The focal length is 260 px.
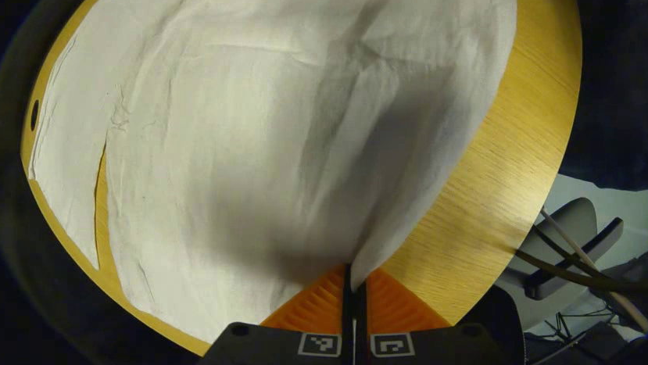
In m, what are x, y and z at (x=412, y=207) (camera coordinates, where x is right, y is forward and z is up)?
(0.044, 0.120, -0.015)

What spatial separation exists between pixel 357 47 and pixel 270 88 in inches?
1.98

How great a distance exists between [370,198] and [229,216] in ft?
0.265

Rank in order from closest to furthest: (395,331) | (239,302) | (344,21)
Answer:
1. (395,331)
2. (344,21)
3. (239,302)

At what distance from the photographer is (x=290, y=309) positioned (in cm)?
9.3

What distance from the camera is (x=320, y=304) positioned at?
97 millimetres

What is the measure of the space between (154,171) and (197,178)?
0.041 m

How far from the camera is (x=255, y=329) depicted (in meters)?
0.070

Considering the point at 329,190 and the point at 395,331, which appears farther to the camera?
the point at 329,190

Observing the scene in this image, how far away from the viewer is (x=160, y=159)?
0.140 m

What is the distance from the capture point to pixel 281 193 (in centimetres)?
13.0

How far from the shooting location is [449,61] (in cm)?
10.4

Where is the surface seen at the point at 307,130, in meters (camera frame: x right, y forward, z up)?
(-0.009, 0.122, 0.029)

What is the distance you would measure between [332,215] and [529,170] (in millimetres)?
125

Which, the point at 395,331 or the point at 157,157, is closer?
the point at 395,331

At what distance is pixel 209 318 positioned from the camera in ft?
0.537

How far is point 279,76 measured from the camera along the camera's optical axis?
11.7 centimetres

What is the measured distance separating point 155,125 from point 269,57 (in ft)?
0.306

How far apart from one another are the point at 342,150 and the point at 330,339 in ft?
0.310

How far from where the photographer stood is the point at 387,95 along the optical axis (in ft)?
0.370

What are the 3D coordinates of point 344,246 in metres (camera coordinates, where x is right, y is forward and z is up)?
(0.010, 0.133, -0.040)

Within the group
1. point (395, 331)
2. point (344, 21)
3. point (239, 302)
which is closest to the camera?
point (395, 331)
